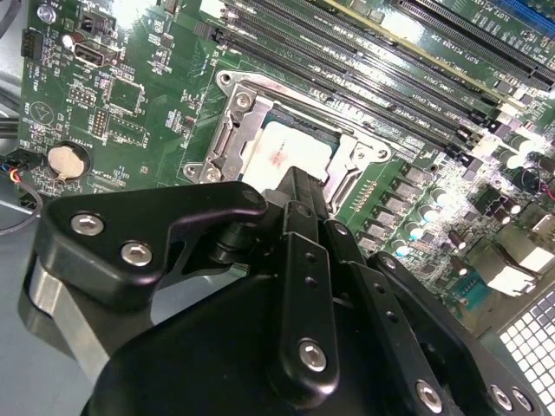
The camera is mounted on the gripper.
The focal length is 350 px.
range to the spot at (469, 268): 23 cm.
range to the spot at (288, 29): 16 cm.
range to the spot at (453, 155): 18 cm.
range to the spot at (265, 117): 18 cm.
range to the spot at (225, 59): 17 cm.
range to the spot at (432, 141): 19 cm.
